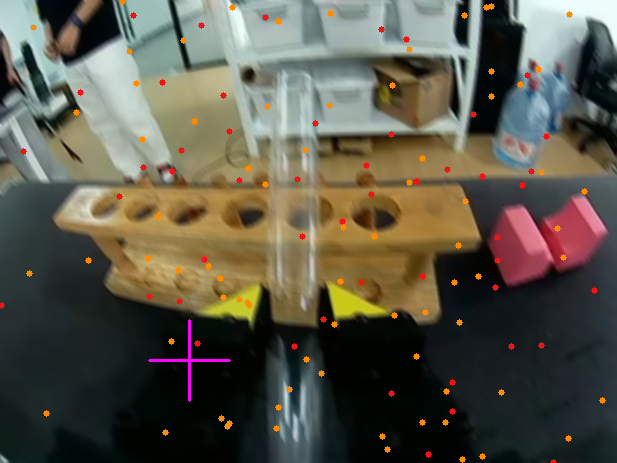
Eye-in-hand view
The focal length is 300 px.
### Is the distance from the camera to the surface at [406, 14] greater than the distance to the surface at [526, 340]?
Yes

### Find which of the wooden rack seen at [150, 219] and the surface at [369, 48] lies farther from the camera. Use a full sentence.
Depth comparison of the wooden rack seen at [150, 219] and the surface at [369, 48]: the farther is the surface at [369, 48].

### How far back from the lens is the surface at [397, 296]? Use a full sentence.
The distance from the camera to the surface at [397, 296] is 17.7cm.

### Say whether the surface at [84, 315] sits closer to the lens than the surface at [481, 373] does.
No

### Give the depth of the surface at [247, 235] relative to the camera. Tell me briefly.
The depth of the surface at [247, 235] is 12.9cm.

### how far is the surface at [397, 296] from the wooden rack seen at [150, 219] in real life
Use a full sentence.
The vector from the wooden rack seen at [150, 219] to the surface at [397, 296] has a length of 14.7cm.

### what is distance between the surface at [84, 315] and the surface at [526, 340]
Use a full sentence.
Measured in 3D, the distance from the surface at [84, 315] to the surface at [526, 340] is 32.5cm.

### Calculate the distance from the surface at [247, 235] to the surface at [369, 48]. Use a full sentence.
From the surface at [247, 235] to the surface at [369, 48] it is 120.4cm.

